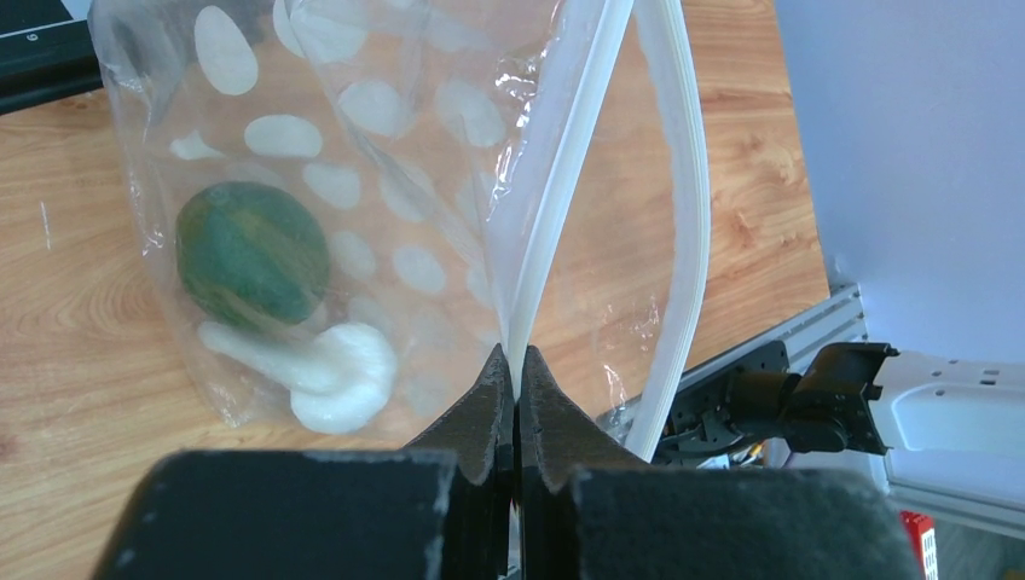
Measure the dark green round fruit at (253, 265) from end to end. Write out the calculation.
Physical span ≈ 7.8 cm
Edges: (253, 183), (253, 329)
Apparent span = 329 − 183 = 146 px
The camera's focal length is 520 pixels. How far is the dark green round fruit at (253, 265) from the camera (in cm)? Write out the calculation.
Depth = focal length × physical span / apparent span = 520 × 7.8 / 146 = 27.8 cm
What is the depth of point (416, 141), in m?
0.304
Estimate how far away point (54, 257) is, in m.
0.249
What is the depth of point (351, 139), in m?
0.296
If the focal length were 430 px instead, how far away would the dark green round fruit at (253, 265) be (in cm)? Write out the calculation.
Depth = focal length × physical span / apparent span = 430 × 7.8 / 146 = 23.0 cm
